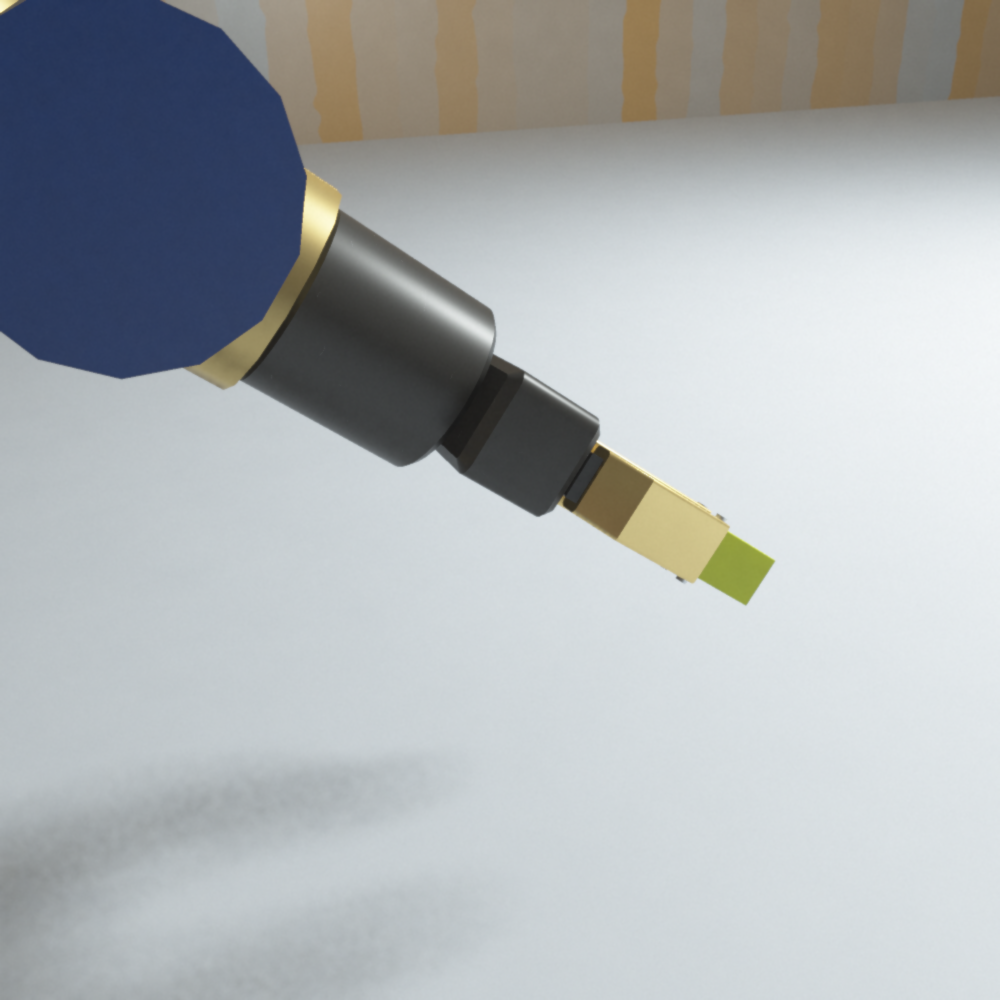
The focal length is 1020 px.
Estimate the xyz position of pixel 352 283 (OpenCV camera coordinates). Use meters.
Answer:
(-0.049, -0.071, 0.335)

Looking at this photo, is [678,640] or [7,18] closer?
[7,18]

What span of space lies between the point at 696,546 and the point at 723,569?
32mm

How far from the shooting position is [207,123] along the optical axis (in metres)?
0.289

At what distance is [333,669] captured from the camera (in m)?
0.566

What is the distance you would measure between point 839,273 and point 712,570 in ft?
3.655

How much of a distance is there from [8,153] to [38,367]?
0.911 metres

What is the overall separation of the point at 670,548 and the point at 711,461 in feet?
1.510

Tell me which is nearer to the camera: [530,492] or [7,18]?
[7,18]

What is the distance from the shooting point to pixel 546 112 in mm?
3387

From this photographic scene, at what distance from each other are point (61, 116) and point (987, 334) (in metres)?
1.067

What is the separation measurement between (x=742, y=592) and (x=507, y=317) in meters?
0.866

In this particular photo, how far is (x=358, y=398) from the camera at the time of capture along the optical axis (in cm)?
34.8

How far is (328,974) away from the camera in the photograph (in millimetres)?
383

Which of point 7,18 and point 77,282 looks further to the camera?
point 77,282

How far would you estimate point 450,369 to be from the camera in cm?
35.2

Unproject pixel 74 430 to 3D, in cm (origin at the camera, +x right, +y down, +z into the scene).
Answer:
(-38.5, -6.3, 91.9)

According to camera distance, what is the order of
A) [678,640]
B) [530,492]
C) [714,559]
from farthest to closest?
[678,640] → [714,559] → [530,492]

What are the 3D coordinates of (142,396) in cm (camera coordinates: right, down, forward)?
(-35.2, -10.2, 100.0)

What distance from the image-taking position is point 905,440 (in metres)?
0.844

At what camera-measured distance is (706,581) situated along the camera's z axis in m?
0.400

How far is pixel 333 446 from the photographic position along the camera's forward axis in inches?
34.13

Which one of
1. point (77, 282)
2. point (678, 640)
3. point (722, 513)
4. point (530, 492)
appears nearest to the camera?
point (77, 282)
